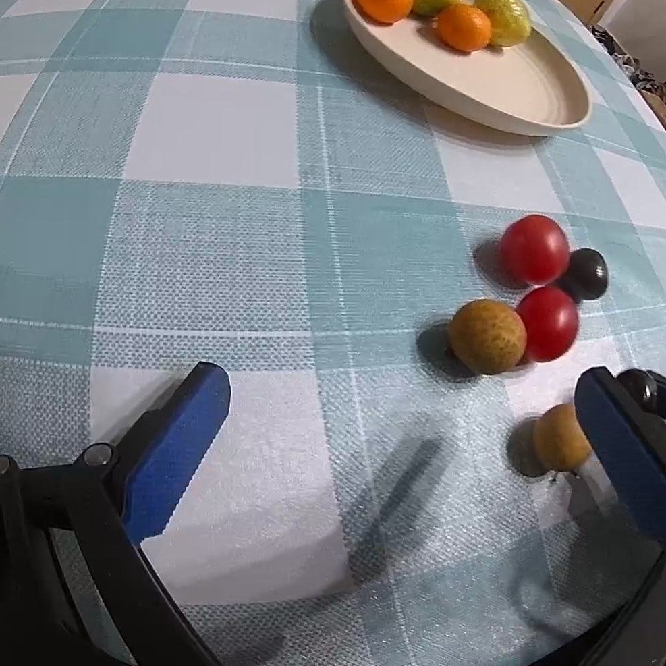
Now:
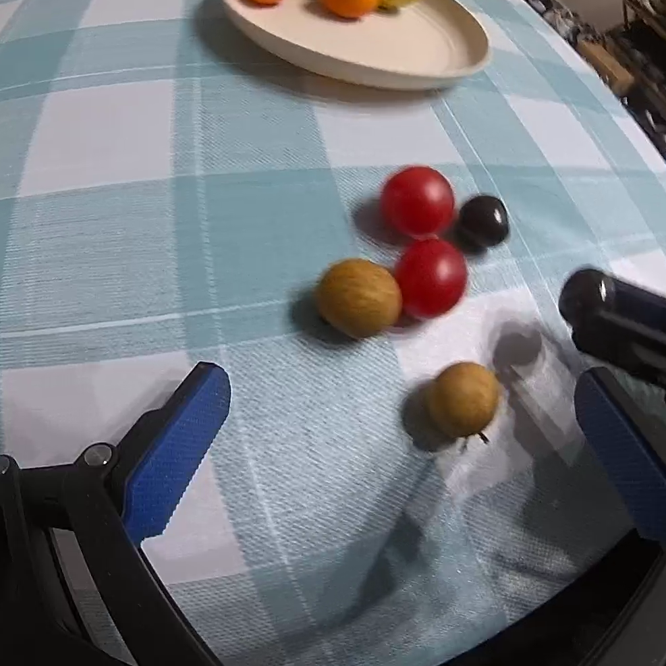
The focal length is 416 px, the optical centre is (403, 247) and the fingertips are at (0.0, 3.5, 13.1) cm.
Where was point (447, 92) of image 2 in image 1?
[549, 140]
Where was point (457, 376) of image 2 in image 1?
[569, 417]
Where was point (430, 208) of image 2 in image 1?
[549, 257]
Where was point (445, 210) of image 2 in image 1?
[560, 260]
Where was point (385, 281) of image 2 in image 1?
[518, 325]
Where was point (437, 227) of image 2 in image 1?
[552, 275]
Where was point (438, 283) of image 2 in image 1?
[556, 330]
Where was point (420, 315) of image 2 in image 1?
[535, 358]
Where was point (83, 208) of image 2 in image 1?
[198, 204]
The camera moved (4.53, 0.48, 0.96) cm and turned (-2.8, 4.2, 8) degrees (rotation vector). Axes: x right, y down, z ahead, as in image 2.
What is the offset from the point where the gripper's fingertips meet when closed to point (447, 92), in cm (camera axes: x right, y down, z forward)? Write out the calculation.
In image 1: (549, 140)
Lens distortion: too large to triangulate
Depth by eye ~ 30.6 cm
Right of the camera ~ 3.4 cm
Down from the camera ~ -12.0 cm
Offset = (right, down, depth) - fingertips = (3.4, -12.0, 30.6) - (0.0, 3.5, 13.1) = (3.4, -15.5, 17.5) cm
Between the fingers? no
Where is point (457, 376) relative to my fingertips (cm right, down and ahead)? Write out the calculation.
In image 1: (569, 417)
Lens distortion: too large to triangulate
Depth by eye ~ 15.1 cm
Right of the camera ~ 2.1 cm
Down from the camera ~ 4.9 cm
Offset = (right, down, depth) - fingertips = (2.1, 4.9, 15.1) - (0.0, 3.5, 13.1) = (2.1, 1.4, 2.0) cm
Between the fingers? no
